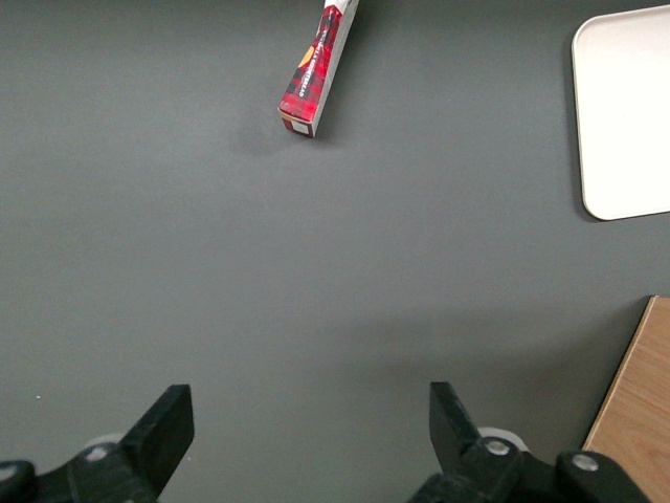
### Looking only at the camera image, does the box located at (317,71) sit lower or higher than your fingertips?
higher

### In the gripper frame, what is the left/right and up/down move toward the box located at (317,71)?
8 millimetres to the left, 205 millimetres up

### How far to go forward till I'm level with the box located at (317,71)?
~316 millimetres

